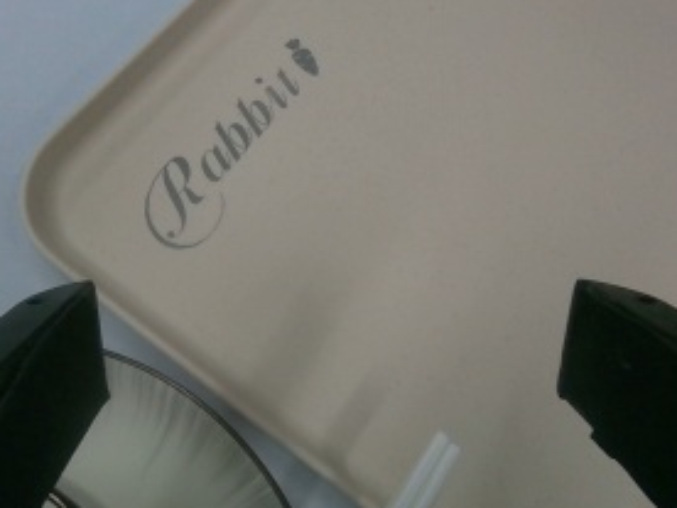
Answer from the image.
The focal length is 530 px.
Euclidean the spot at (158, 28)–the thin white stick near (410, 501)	207 millimeters
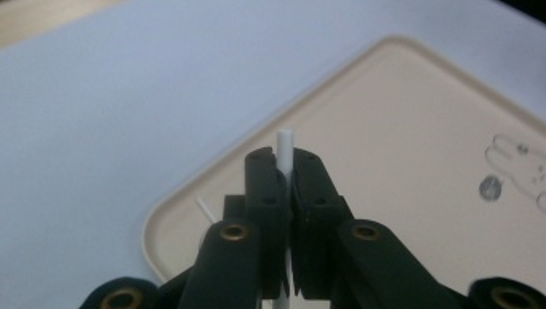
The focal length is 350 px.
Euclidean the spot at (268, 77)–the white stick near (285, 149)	276 millimeters
